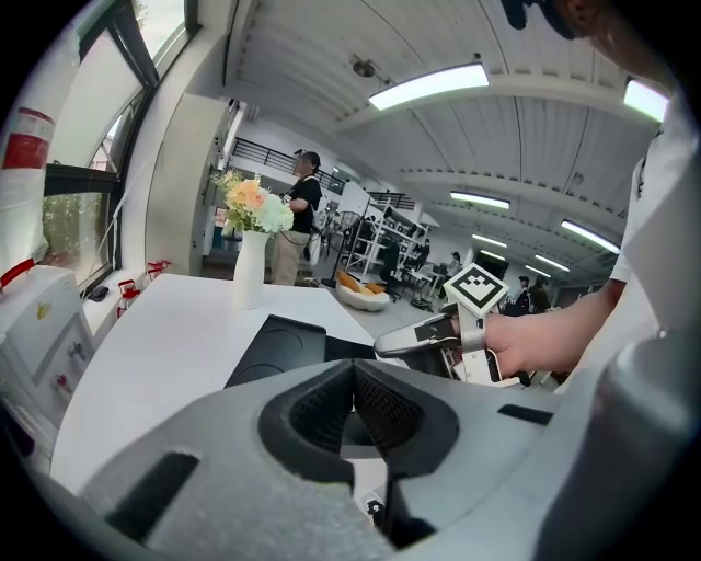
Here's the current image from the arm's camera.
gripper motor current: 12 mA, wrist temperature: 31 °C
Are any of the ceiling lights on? Yes, several are lit.
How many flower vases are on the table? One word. One
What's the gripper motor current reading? The gripper motor current is 12 mA.
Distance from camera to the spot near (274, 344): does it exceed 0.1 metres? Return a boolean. True
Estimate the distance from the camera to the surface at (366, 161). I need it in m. 3.13
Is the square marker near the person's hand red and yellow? No, it's black and white.
